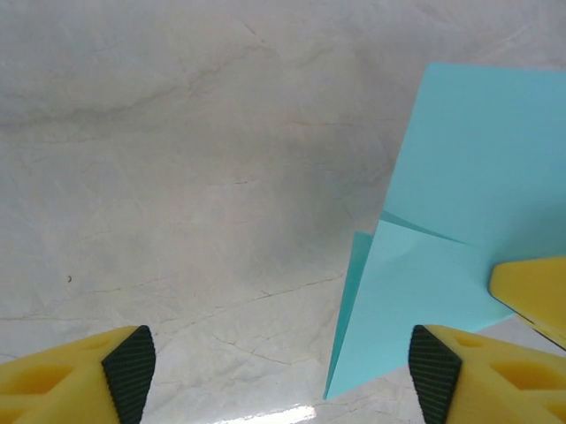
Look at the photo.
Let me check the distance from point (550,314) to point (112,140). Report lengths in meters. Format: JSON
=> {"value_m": 0.237}
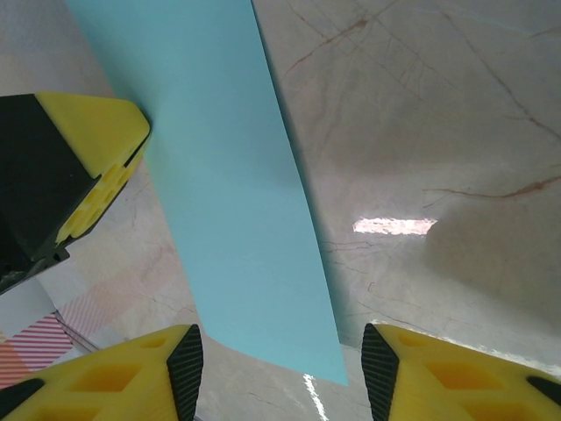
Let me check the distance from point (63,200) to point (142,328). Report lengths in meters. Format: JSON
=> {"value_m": 0.228}
